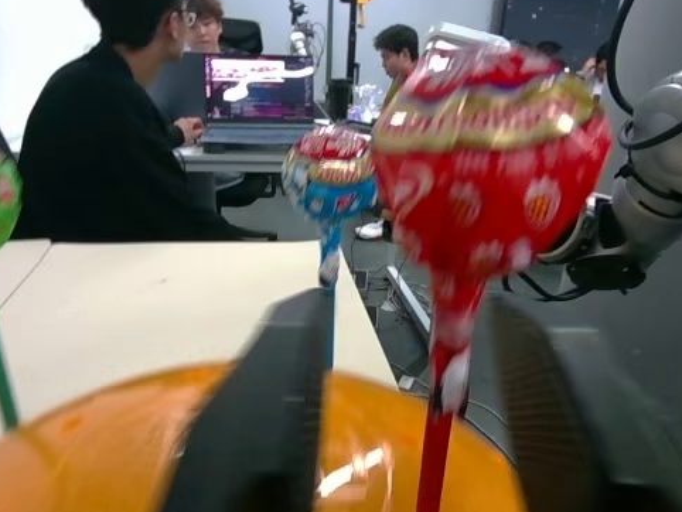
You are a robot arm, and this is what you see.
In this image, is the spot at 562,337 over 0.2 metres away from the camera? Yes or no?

no

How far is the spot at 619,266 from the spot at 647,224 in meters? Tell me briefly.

Looks like 0.047 metres.

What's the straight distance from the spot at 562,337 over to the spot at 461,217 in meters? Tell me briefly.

It comes to 0.027 metres.

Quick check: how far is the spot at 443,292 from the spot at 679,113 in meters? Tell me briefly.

Looks like 0.317 metres.

